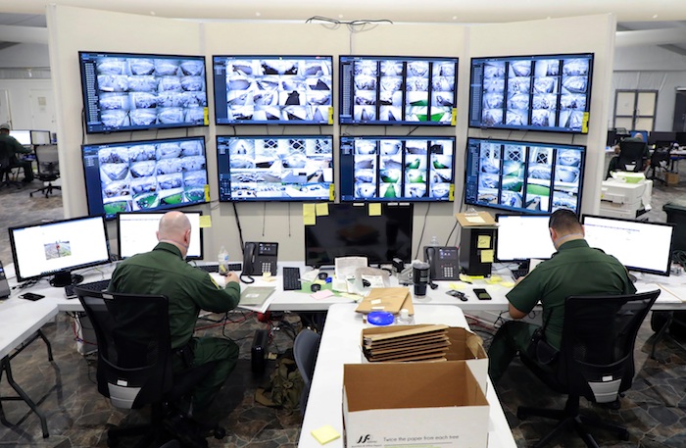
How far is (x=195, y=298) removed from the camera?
293cm

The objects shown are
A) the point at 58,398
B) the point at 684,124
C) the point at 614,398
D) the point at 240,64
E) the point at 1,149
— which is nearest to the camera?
the point at 614,398

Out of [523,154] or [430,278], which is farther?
[523,154]

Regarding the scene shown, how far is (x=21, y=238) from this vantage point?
353 centimetres

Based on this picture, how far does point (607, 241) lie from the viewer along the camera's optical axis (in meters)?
3.82

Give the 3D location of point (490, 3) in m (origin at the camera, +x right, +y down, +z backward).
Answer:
(1.54, -2.30, -5.89)

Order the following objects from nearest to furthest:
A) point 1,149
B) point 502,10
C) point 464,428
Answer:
1. point 464,428
2. point 502,10
3. point 1,149

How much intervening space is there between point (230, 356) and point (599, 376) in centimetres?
201

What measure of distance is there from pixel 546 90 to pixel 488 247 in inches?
59.8

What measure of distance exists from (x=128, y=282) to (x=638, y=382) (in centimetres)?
337

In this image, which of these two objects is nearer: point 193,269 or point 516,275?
point 193,269

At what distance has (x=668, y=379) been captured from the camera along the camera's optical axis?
12.8ft

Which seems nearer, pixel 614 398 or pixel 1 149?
pixel 614 398

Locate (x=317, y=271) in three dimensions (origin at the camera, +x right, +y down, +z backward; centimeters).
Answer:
(-18, 33, -397)

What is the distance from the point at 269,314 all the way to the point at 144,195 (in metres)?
1.41

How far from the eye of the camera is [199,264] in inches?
166

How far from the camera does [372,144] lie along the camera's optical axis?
16.2 ft

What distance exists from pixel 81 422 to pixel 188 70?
9.01ft

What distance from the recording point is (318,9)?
226 inches

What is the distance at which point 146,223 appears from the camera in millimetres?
3916

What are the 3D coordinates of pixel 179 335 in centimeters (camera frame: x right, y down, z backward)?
(-85, 58, -295)

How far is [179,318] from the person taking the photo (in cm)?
292

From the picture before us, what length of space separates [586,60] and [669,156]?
8970 millimetres
